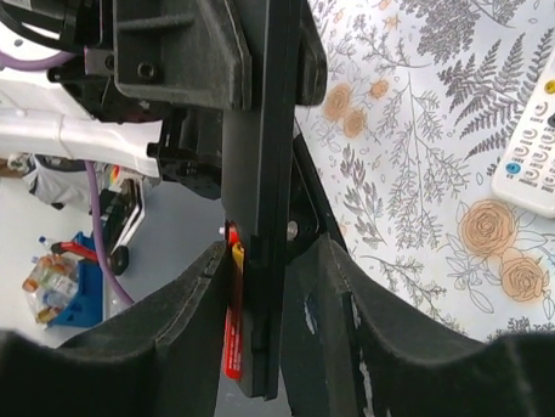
The lateral correction needed for the red battery at (236, 311) is to the left.
Looking through the camera, the red battery at (236, 311) is about 13.9 centimeters away.
